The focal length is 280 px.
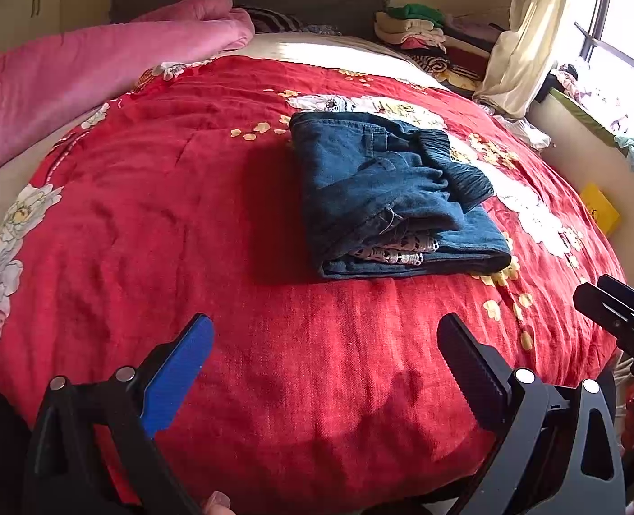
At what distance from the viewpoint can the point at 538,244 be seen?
0.250 meters

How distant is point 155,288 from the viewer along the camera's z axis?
0.524 feet

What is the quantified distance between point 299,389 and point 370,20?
7.391ft

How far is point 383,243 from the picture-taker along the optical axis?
6.81 inches

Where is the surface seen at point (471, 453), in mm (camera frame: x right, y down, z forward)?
(100, 132, 127)

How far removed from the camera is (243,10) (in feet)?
3.452

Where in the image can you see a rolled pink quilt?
(75, 74)

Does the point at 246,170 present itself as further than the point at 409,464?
Yes

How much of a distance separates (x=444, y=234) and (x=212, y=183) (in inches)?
8.03

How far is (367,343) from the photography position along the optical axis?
164 millimetres

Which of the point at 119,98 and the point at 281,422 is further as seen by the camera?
the point at 119,98

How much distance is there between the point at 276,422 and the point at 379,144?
229 mm

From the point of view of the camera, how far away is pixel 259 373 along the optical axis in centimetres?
14.4

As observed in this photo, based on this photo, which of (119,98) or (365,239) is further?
(119,98)

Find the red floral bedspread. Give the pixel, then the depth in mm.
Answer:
[189,224], 197 mm

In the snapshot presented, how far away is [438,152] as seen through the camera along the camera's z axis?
0.218 m

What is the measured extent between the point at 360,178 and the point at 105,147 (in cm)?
30.8

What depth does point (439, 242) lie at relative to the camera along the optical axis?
192 millimetres

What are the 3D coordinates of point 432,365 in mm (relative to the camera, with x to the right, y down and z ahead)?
(74, 71, 159)
